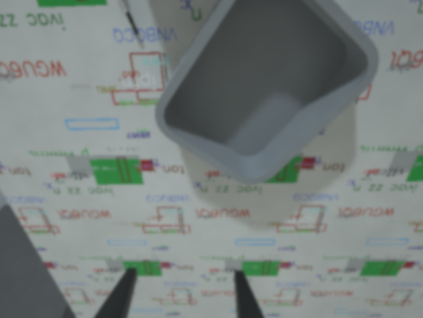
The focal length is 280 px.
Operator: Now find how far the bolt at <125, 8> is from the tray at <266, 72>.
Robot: Estimated: 0.118 meters.
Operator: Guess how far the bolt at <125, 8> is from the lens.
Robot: Looks like 0.215 meters.
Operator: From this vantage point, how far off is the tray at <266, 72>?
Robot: Roughly 0.240 meters from the viewpoint.
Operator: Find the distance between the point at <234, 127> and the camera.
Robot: Depth: 0.266 meters.
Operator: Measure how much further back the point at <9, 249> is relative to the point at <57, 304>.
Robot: Just about 0.229 meters.
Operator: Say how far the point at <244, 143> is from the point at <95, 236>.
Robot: Estimated: 0.230 meters.
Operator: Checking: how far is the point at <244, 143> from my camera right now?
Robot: The camera is 0.275 meters from the point at <244, 143>.
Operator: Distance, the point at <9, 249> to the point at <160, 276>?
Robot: Straight line: 1.229 meters.
